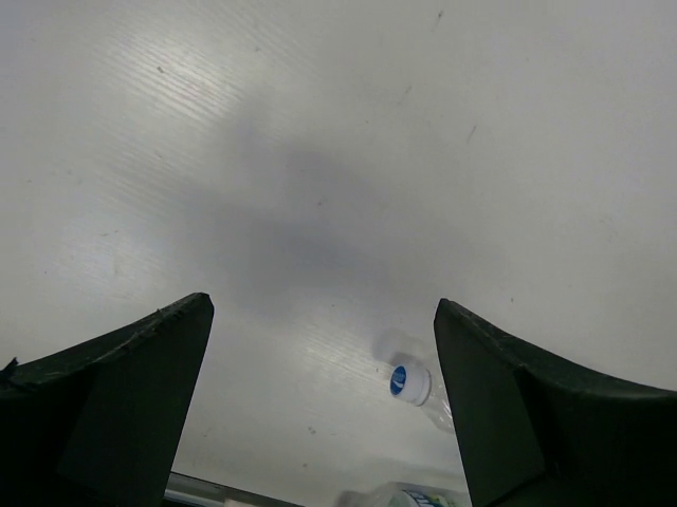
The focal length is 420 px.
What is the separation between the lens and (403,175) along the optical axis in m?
0.327

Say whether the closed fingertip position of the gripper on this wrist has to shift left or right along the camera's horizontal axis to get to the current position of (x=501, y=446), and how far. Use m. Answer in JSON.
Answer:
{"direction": "right", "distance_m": 0.041}

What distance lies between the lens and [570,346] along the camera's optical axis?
42.0 cm

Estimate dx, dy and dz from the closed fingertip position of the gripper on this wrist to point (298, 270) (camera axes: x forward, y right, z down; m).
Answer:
(0.183, -0.026, -0.006)

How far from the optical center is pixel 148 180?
11.35 inches

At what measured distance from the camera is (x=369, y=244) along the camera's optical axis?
1.111 feet

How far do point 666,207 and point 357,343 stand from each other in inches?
12.73

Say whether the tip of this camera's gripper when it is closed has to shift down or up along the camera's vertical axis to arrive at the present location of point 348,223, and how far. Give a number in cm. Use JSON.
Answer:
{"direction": "up", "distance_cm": 4.4}

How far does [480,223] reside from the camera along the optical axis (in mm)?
354

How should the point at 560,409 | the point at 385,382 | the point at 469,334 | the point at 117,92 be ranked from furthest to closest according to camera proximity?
the point at 385,382 > the point at 117,92 > the point at 469,334 > the point at 560,409

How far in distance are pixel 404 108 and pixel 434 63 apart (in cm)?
3.8

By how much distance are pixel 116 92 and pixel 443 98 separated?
0.230 metres

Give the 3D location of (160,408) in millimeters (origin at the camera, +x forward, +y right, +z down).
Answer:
(109, -47, 40)

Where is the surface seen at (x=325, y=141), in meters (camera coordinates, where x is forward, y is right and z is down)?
(0.306, -0.010, -0.086)

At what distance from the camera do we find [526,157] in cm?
34.5

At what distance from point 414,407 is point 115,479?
0.349 metres

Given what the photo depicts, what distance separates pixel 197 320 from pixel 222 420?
258 mm

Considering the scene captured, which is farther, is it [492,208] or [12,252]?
[492,208]

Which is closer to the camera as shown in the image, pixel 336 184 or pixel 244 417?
pixel 336 184

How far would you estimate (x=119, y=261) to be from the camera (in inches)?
11.83

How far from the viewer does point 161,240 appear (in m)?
0.302

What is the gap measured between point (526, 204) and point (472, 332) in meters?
0.289

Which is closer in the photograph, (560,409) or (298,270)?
(560,409)

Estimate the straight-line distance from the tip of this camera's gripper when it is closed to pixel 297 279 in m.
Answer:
0.187

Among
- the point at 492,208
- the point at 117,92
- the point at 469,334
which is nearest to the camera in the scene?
the point at 469,334

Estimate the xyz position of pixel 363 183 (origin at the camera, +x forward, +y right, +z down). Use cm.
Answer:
(32.2, 1.9, -5.8)

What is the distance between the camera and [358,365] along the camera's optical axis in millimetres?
371
